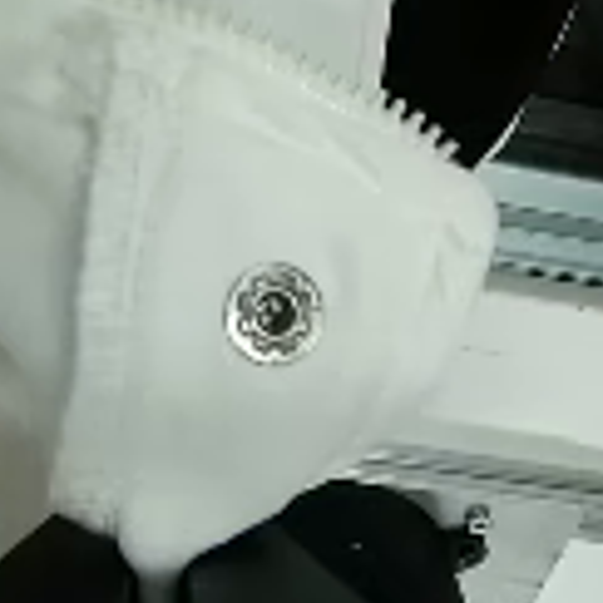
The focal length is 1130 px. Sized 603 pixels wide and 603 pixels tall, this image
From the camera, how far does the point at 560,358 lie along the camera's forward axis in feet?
1.401

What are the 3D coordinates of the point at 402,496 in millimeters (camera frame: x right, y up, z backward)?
(39, -77, -449)

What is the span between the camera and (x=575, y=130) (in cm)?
38.6

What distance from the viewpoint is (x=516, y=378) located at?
1.409 ft

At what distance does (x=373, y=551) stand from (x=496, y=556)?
0.072 meters

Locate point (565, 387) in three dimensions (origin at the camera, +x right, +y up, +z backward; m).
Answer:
(0.097, -0.032, -0.434)

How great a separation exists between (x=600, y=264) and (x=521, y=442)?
0.077 meters

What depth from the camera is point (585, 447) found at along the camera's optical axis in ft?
1.480

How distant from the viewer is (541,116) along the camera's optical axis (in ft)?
1.256

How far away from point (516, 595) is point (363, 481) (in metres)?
0.093

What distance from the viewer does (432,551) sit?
43.9cm

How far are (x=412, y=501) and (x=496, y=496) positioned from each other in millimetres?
32

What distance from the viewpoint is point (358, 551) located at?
1.377ft

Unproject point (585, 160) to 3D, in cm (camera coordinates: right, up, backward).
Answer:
(9.2, 4.6, -39.0)

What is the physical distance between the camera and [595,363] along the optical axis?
0.430m

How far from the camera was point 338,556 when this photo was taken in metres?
0.416

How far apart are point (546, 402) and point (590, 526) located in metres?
0.068

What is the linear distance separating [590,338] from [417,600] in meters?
0.113
